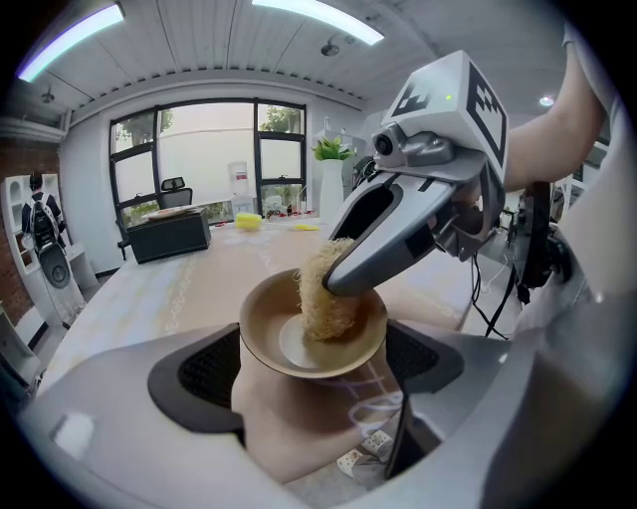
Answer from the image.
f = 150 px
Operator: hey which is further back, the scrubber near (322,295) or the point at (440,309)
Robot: the point at (440,309)
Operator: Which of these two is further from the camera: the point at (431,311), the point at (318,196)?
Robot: the point at (318,196)
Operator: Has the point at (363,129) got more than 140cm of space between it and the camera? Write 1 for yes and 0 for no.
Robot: 1
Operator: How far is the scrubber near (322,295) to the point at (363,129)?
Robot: 398cm
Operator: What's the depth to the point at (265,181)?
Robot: 256cm
